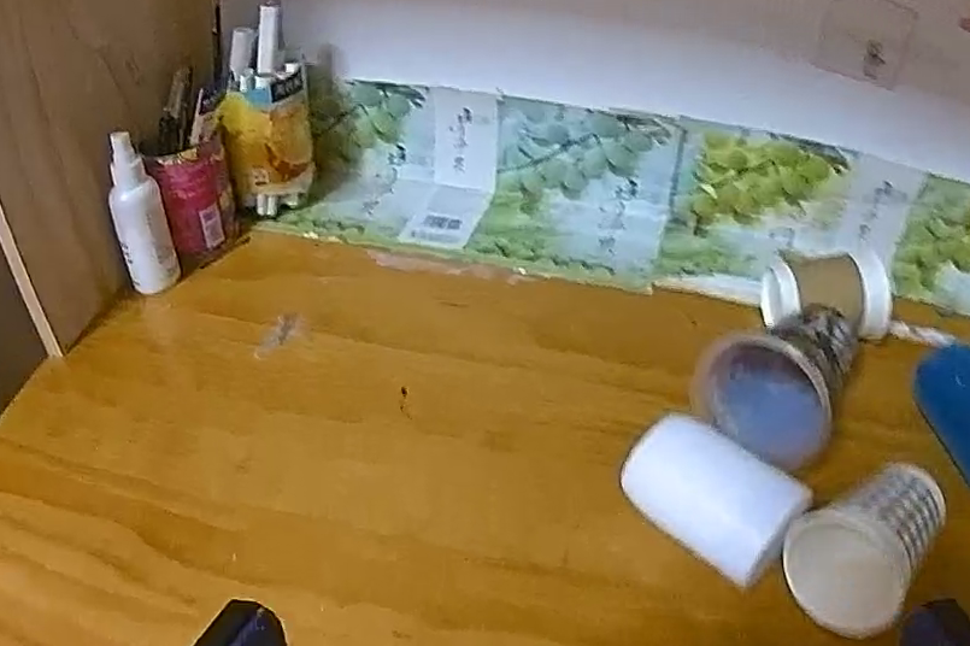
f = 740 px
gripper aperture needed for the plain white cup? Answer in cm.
5.9
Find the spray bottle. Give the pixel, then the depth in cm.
(x=140, y=217), 46.4 cm
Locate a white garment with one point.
Not in the image
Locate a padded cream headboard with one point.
Not in view
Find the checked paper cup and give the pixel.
(x=868, y=546)
